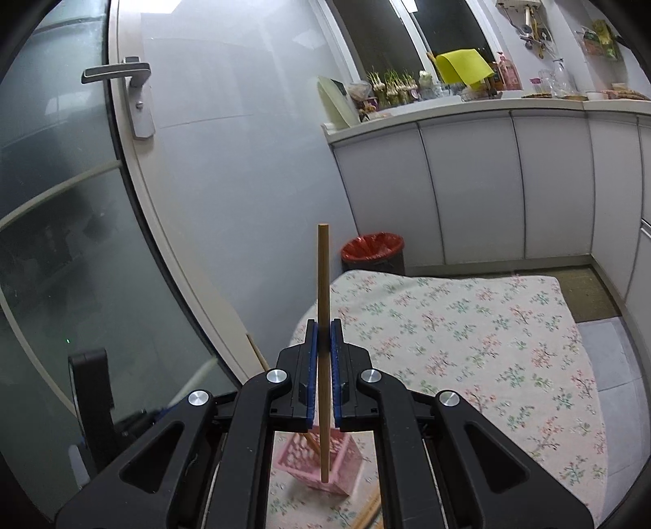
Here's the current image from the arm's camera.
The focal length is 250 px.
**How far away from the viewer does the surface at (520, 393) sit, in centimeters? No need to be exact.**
26 centimeters

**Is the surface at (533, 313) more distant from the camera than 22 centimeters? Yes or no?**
yes

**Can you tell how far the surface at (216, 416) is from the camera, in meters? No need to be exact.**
0.06 meters

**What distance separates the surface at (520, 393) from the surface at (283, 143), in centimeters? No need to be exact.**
91 centimeters

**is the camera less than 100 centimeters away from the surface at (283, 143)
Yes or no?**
yes

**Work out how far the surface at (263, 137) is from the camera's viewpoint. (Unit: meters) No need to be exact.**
0.69 meters

